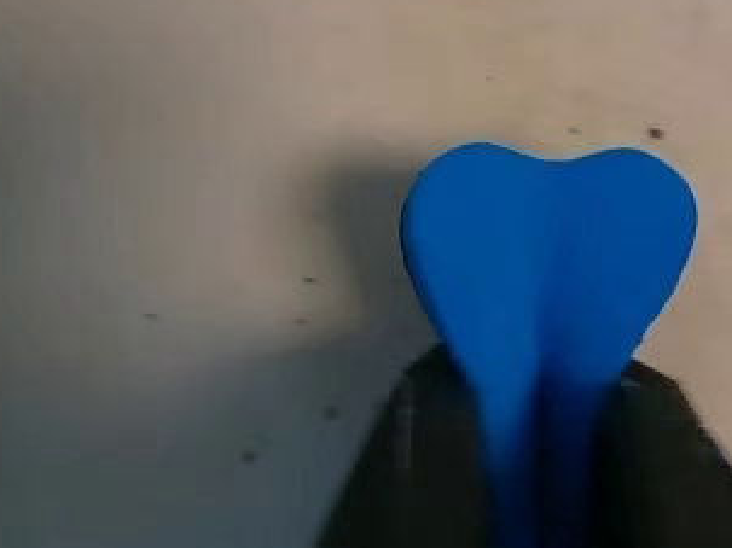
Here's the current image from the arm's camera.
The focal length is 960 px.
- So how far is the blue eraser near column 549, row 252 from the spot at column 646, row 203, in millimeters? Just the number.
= 12
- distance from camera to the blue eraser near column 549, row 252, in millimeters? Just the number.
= 103
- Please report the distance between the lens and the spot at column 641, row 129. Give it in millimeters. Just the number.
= 118
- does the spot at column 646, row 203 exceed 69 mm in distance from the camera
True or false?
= True
